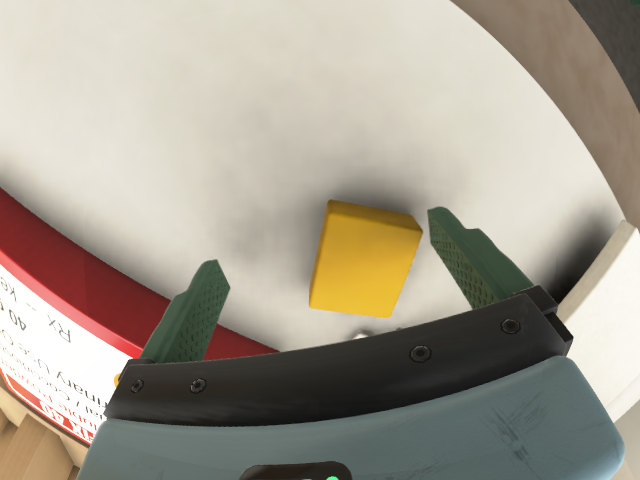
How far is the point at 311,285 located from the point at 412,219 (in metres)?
0.07

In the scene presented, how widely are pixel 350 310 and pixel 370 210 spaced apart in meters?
0.06

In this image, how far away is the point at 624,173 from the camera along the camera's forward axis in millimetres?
194

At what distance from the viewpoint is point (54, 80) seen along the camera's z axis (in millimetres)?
121

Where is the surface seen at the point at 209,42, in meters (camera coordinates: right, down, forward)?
(-0.056, -0.100, 0.123)

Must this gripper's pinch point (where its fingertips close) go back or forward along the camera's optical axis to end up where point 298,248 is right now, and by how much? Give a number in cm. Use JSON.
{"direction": "forward", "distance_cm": 2.3}

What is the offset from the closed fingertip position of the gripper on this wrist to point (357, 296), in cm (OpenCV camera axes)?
(2.0, 2.6, 1.2)

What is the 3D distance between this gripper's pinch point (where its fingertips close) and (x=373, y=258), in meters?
0.03

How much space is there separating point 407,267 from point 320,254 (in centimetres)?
4.7

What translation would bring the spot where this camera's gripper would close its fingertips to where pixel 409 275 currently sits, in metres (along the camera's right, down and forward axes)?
(0.056, 0.017, 0.032)

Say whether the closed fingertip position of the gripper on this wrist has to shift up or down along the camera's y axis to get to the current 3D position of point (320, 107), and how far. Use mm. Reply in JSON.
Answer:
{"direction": "up", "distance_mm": 72}

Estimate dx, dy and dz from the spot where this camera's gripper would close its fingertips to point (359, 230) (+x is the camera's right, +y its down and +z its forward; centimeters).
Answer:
(1.8, -1.0, -0.6)

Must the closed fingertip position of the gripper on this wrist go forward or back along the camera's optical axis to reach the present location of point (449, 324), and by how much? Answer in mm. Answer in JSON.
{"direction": "back", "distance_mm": 93}

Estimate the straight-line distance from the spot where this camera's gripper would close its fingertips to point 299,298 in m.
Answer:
0.05

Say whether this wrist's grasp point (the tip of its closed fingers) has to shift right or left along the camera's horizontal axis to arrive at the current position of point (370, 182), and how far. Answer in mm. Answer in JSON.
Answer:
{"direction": "right", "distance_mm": 26}

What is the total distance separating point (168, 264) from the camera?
0.18 meters

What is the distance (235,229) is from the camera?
0.17m

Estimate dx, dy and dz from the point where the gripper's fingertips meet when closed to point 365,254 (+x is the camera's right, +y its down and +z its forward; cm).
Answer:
(2.2, 0.2, 0.0)

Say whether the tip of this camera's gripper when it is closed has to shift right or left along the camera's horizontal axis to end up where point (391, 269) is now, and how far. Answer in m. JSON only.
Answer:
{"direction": "right", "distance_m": 0.037}

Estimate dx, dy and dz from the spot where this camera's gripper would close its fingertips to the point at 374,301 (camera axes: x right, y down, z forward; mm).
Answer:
(30, 29, 14)
